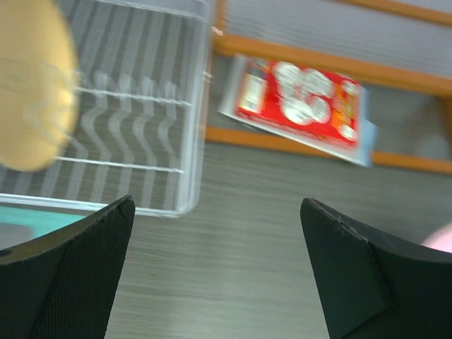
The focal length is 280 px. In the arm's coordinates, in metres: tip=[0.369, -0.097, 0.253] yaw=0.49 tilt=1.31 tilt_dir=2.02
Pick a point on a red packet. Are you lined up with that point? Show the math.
Red packet: pixel (305, 102)
Going straight down, the gripper lands at: (190, 259)
Error right in the picture ≈ 0.166 m
Error up in the picture ≈ 0.237 m
Picture right, in the arm's axes = (cos(yaw), sin(yaw)) = (cos(0.49), sin(0.49)) = (0.882, 0.471)
Picture up, in the arm's axes = (-sin(yaw), cos(yaw)) = (-0.471, 0.882)
Move = error right × picture right + error up × picture up = 0.166 × (0.882, 0.471) + 0.237 × (-0.471, 0.882) = (0.035, 0.287) m
New position = tip + move = (0.369, -0.097) + (0.035, 0.287) = (0.404, 0.190) m
Length of the move = √(0.035² + 0.287²) = 0.289 m
Lined up (within 0.02 m)? 0.289 ≥ 0.02, so no
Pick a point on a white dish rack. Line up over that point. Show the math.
White dish rack: pixel (137, 145)
Going straight down, the gripper lands at: (190, 259)
Error right in the picture ≈ -0.084 m
Error up in the picture ≈ 0.156 m
Picture right, in the arm's axes = (cos(yaw), sin(yaw)) = (cos(0.49), sin(0.49)) = (0.882, 0.471)
Picture up, in the arm's axes = (-sin(yaw), cos(yaw)) = (-0.471, 0.882)
Move = error right × picture right + error up × picture up = -0.084 × (0.882, 0.471) + 0.156 × (-0.471, 0.882) = (-0.148, 0.098) m
New position = tip + move = (0.369, -0.097) + (-0.148, 0.098) = (0.221, 0.001) m
Length of the move = √((-0.148)² + 0.098²) = 0.178 m
Already lined up (within 0.02 m)? 0.178 ≥ 0.02, so no
